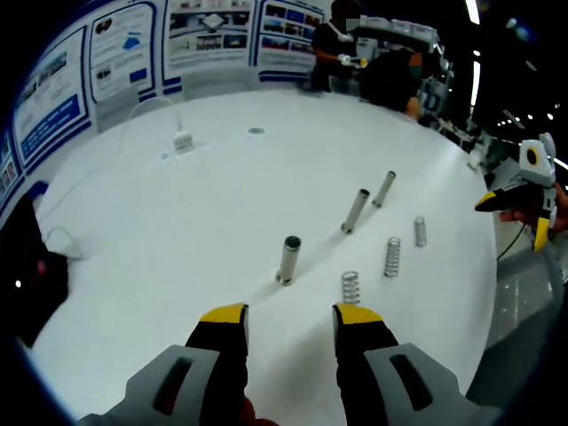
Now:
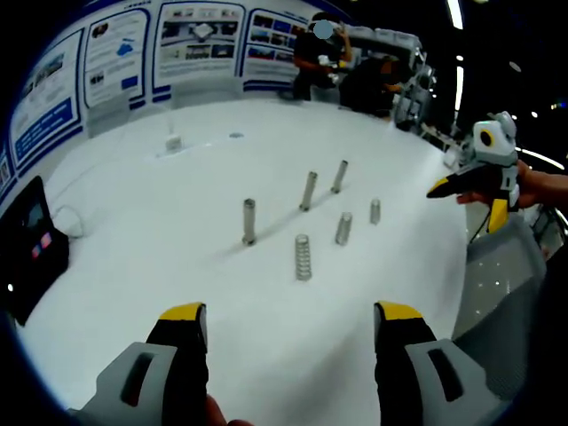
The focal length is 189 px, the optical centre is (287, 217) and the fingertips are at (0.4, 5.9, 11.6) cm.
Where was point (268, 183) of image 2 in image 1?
[300, 194]
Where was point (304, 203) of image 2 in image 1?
[348, 224]
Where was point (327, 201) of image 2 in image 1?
[371, 219]
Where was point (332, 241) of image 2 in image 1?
[381, 273]
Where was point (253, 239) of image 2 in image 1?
[290, 277]
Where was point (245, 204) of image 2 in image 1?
[286, 245]
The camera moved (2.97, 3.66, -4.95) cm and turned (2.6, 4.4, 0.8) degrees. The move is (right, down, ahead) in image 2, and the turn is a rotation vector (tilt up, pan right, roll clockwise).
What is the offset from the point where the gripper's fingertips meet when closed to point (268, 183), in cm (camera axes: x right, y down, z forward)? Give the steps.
Match in image 1: (300, 194)
Lens distortion: small
Without the rotation = (300, 194) rotated by (-2.6, -4.4, -0.8) degrees = (285, 203)
Shift in y = 203 − 183 = 20 px
Pixels from centre = 203 − 217 = -14 px
Depth = (focal length × move down − pixels from centre × move ahead) / shift = (189 × 3.66 − (-14) × (-4.95)) / 20 = (691.74 − 69.3) / 20 = 622.44 / 20 = 31.1 cm
Right of the camera ≈ -3.1 cm
Down from the camera ≈ -5.8 cm
From the fingertips = (right, down, depth) − fingertips = (-3.1, -5.8, 31.1) − (0.4, 5.9, 11.6) = (-3.5, -11.7, 19.5) cm
If I closed now, would that point be between the fingertips? no
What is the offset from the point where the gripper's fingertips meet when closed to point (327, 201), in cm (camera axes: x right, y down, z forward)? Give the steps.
Match in image 1: (371, 219)
Lens distortion: too large to triangulate
Estimated depth ≈ 29.2 cm
Right of the camera ≈ 6.4 cm
Down from the camera ≈ -2.6 cm
From the fingertips = (right, down, depth) − fingertips = (6.4, -2.6, 29.2) − (0.4, 5.9, 11.6) = (6.0, -8.5, 17.6) cm
If I closed now, would that point be between the fingertips? no
